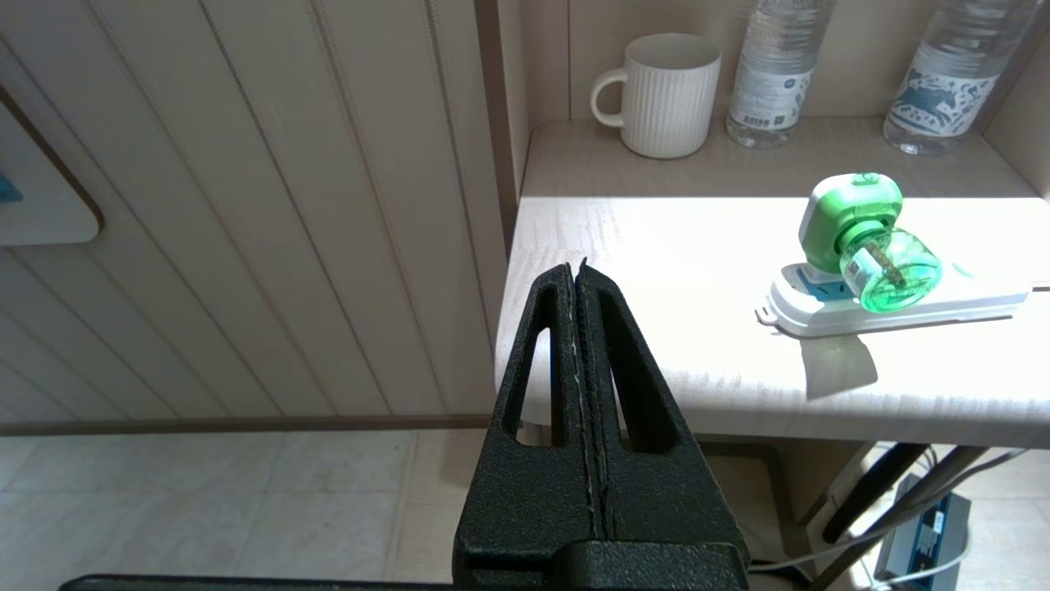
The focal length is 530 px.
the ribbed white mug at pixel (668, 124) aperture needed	4.5 in
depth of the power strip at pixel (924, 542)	34.8 in
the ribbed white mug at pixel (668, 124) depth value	20.1 in
